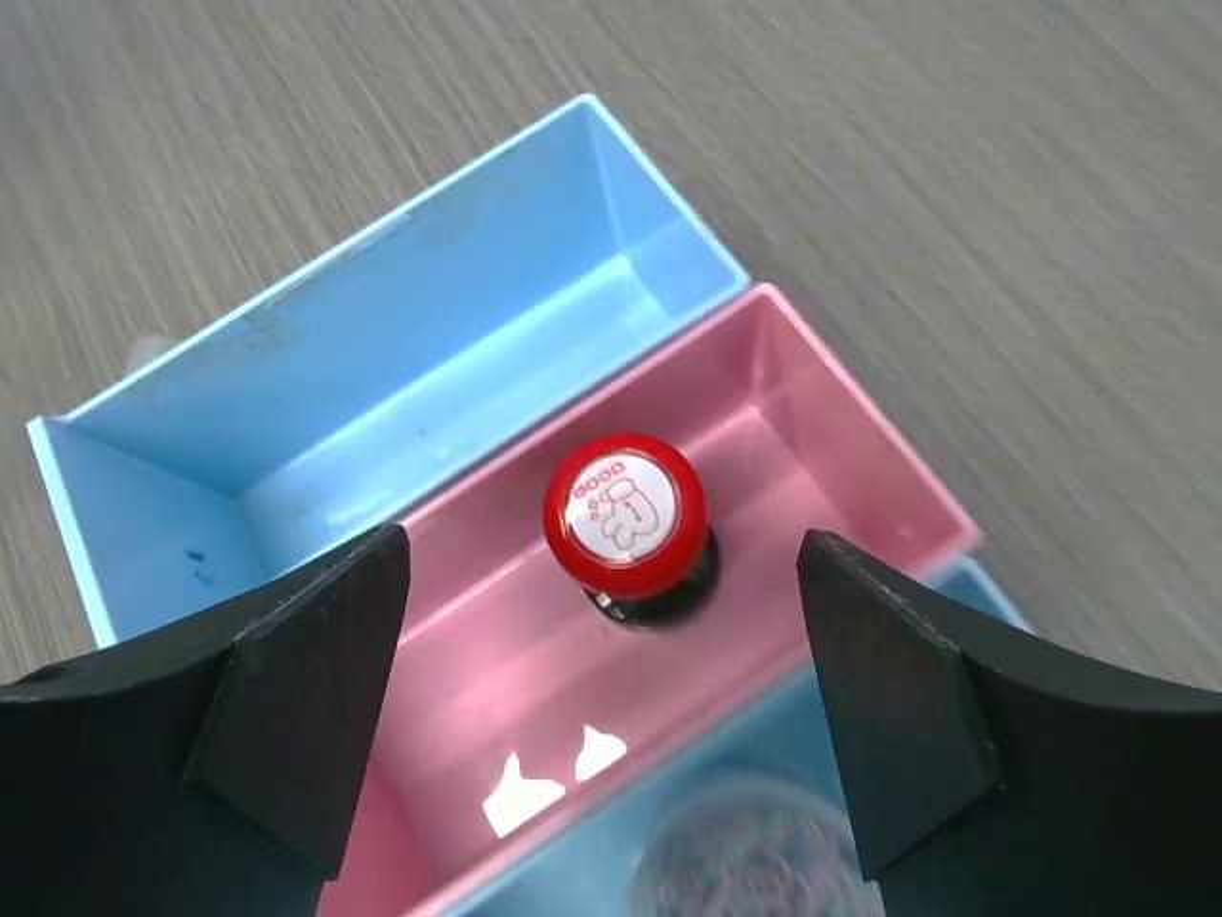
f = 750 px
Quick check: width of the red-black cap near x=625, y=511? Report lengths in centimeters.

3.4cm

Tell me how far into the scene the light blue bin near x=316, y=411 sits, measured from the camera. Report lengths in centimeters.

23.9cm

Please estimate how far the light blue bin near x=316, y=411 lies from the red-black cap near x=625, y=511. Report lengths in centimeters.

13.1cm

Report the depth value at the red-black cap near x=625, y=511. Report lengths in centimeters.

15.6cm

